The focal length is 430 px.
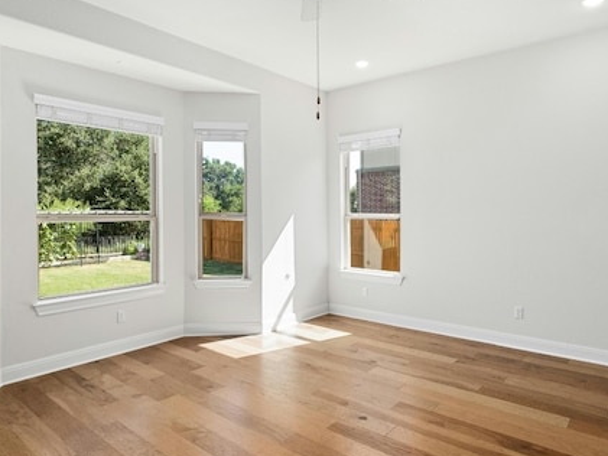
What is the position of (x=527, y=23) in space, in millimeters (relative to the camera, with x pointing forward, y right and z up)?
(3491, 1836, 1673)

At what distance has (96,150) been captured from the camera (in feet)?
13.1

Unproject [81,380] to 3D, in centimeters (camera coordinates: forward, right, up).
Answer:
(344, -176, -121)

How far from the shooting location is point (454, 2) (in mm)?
3128

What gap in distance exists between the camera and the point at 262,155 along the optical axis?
15.4ft

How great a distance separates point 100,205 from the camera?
404cm

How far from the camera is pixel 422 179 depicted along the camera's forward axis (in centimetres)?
473

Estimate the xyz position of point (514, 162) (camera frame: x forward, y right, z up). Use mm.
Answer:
(4078, 2021, 629)

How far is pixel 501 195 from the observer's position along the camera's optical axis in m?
4.16

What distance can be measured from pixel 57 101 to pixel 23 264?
4.51 feet

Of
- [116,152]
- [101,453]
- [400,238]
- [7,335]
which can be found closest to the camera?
[101,453]

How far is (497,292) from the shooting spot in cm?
420

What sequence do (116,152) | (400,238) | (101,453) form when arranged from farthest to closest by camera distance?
(400,238) → (116,152) → (101,453)

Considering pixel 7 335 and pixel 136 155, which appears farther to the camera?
pixel 136 155

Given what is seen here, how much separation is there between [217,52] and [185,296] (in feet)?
8.24

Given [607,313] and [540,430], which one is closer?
[540,430]

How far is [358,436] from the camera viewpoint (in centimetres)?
252

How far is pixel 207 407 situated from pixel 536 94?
152 inches

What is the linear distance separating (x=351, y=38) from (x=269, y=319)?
9.81 feet

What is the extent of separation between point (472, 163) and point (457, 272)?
1129mm

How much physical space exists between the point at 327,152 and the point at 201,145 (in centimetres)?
168

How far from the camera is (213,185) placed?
4.69m

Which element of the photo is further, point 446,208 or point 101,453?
point 446,208
